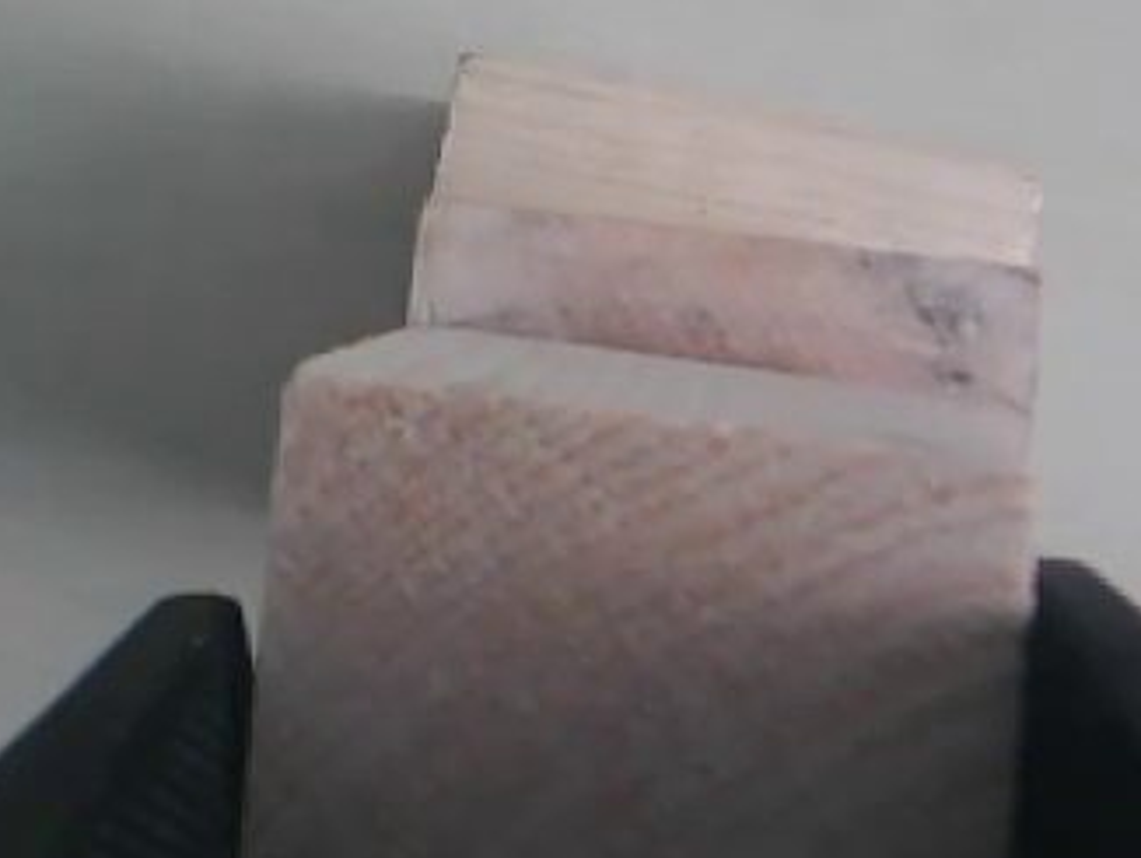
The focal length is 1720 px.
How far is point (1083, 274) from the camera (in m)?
0.32
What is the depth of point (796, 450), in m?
0.11
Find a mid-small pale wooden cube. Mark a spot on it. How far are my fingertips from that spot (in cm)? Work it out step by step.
Where the fingertips would meet: at (612, 713), depth ≈ 12.0 cm
Mid-small pale wooden cube: at (645, 639), depth ≈ 10.6 cm
Ahead = object depth - fingertip depth = 10.6 - 12.0 = -1.4 cm
Right of the fingertips ≈ 0.2 cm
Down from the fingertips ≈ -0.9 cm
Straight-line distance = √(ahead² + right² + down²) = √((-1.4)² + 0.2² + (-0.9)²) = 1.7 cm
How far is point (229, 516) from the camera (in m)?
0.30
